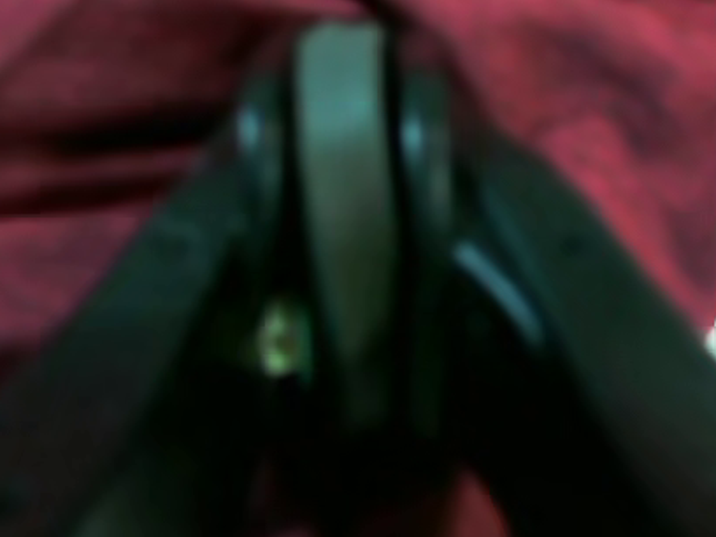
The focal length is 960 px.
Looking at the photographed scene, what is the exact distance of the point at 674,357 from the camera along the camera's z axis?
0.234ft

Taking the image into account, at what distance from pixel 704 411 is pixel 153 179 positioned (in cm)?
8.3

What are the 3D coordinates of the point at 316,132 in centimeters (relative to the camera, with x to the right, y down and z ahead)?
(-0.4, -1.3, 9.3)

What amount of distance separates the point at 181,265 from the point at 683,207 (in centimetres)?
7.5

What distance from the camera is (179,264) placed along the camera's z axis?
0.083 m

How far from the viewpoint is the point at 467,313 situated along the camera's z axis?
91mm

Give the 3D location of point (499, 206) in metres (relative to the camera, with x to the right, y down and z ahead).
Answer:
(0.013, -0.006, 0.088)

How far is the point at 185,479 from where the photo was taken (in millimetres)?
78

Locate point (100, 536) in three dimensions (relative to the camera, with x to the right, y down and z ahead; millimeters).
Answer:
(-16, 16, 62)

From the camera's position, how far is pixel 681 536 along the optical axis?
5.7 cm

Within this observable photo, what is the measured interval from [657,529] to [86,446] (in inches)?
1.43

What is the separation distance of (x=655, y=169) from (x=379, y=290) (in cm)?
5.4

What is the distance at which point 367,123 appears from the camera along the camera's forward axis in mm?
93

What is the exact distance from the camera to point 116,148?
130mm

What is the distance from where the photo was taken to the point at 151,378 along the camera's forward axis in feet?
0.231

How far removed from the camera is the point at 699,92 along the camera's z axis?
12.7 centimetres
